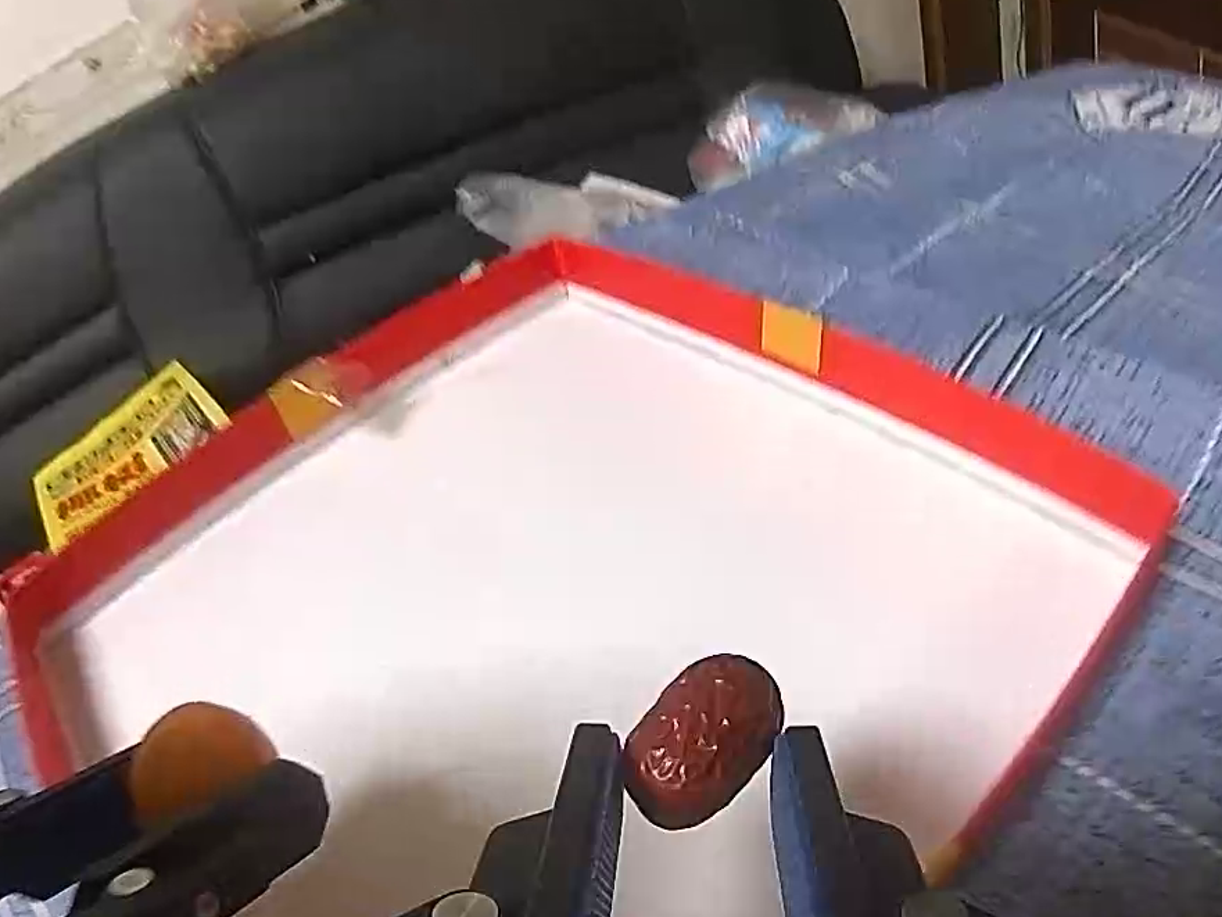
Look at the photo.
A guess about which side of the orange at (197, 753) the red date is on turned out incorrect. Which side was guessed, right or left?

Left

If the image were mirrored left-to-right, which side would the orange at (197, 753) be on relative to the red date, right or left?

Right

